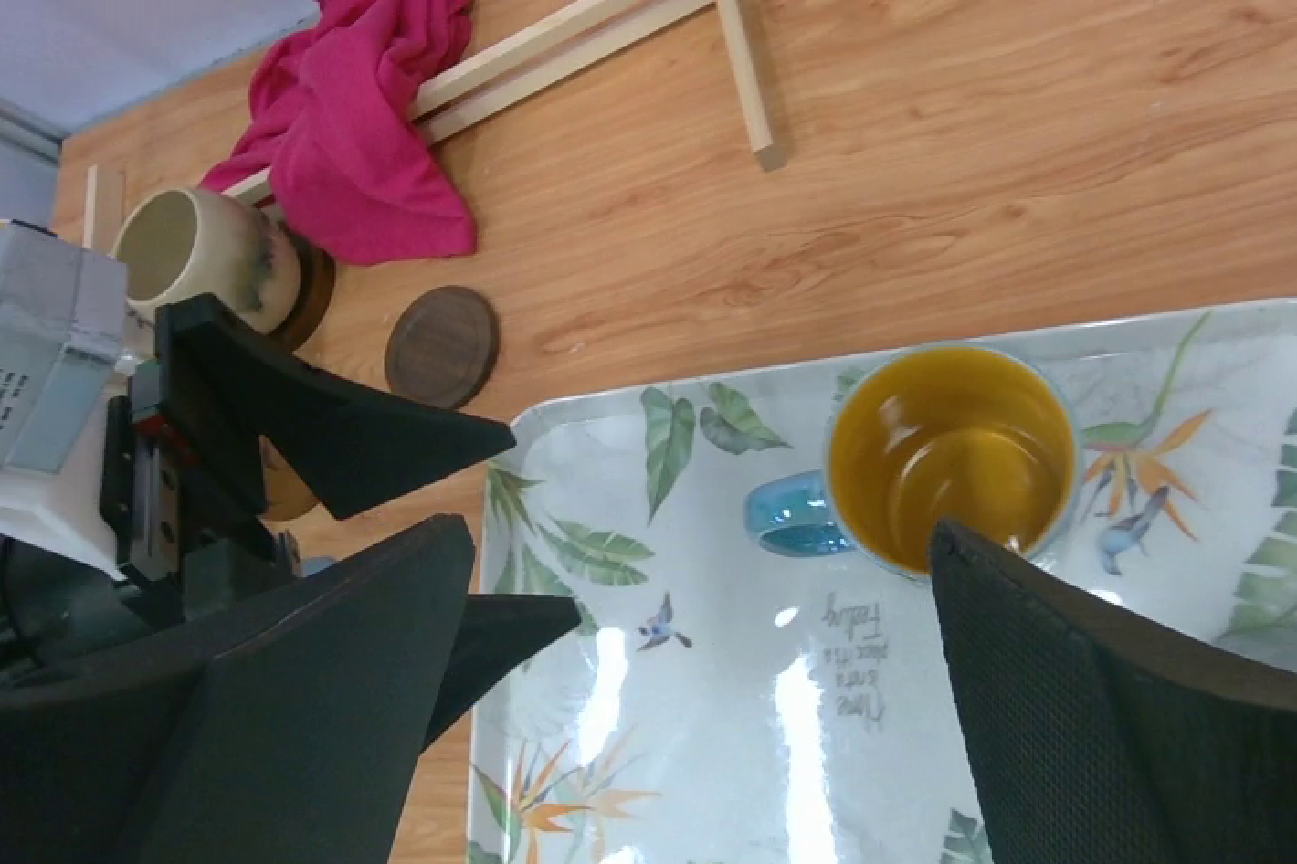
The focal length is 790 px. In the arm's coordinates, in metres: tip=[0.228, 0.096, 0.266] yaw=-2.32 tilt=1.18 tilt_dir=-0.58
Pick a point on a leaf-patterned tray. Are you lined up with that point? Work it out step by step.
Leaf-patterned tray: at (720, 740)
Going straight down, the gripper lands at: (914, 611)
Gap right in the image ≈ -0.098 m
Gap up in the image ≈ -0.061 m
Image right, in the arm's axes = (cos(yaw), sin(yaw)) = (cos(-2.32), sin(-2.32)) = (-0.681, -0.732)
Image up, in the arm's axes = (-sin(yaw), cos(yaw)) = (0.732, -0.681)
Move = gap right × image right + gap up × image up = -0.098 × (-0.681, -0.732) + (-0.061) × (0.732, -0.681) = (0.022, 0.113) m
Target = tip + move = (0.228, 0.096) + (0.022, 0.113) = (0.250, 0.209) m
Length of the move = √(0.022² + 0.113²) = 0.115 m
Lined up (within 0.02 m)? 0.115 ≥ 0.02, so no
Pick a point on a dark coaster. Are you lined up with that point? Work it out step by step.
Dark coaster: at (441, 351)
Going straight down, the gripper lands at: (914, 611)
Gap right in the image ≈ -0.294 m
Gap up in the image ≈ 0.172 m
Image right, in the arm's axes = (cos(yaw), sin(yaw)) = (cos(-2.32), sin(-2.32)) = (-0.681, -0.732)
Image up, in the arm's axes = (-sin(yaw), cos(yaw)) = (0.732, -0.681)
Move = gap right × image right + gap up × image up = -0.294 × (-0.681, -0.732) + 0.172 × (0.732, -0.681) = (0.326, 0.098) m
Target = tip + move = (0.228, 0.096) + (0.326, 0.098) = (0.554, 0.194) m
Length of the move = √(0.326² + 0.098²) = 0.340 m
Lined up (within 0.02 m)? 0.340 ≥ 0.02, so no
